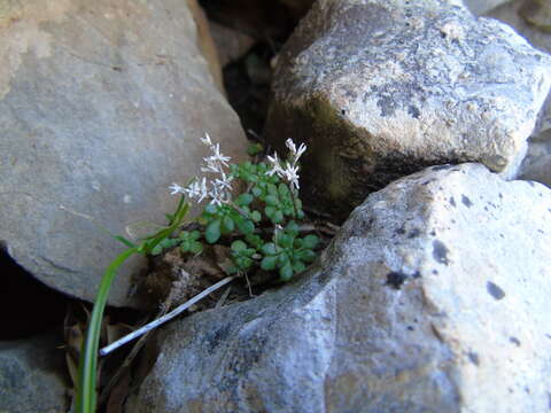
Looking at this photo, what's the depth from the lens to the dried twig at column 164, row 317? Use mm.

379 mm

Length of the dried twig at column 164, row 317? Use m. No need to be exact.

0.07 m

